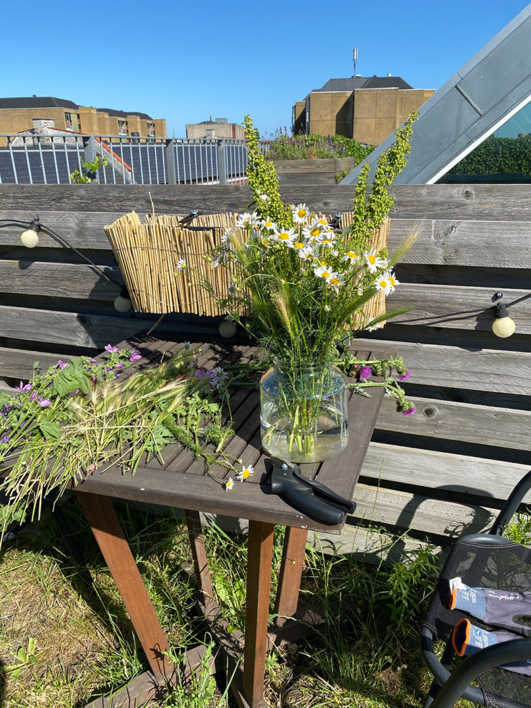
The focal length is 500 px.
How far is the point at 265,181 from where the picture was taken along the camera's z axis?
1.26m

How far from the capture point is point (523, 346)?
2.22 m

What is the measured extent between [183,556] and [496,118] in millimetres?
2581

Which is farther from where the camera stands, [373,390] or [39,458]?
[373,390]

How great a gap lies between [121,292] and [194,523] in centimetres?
119

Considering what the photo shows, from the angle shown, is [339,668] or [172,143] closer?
[339,668]

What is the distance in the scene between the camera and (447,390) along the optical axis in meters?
2.44

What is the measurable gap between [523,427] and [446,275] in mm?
792

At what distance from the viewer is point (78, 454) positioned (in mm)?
1409

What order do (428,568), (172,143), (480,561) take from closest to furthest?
1. (480,561)
2. (428,568)
3. (172,143)

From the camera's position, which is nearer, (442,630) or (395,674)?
(442,630)

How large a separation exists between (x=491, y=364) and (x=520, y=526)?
697 mm

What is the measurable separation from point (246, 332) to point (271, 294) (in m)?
1.25

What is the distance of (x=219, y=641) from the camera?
2.25 metres

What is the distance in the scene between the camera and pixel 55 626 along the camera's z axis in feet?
8.20

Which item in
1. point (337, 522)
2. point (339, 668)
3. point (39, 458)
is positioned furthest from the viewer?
point (339, 668)

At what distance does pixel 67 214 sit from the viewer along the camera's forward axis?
2.66 meters

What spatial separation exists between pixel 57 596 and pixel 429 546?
6.39ft

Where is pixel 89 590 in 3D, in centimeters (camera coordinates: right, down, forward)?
(-93, 125, 264)

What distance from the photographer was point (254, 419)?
164 cm

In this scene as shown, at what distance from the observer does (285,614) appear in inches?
92.0

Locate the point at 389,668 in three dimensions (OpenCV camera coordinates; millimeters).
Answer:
(540, 1366, 2180)

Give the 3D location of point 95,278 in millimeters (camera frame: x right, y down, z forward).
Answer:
(-946, -422, 2793)
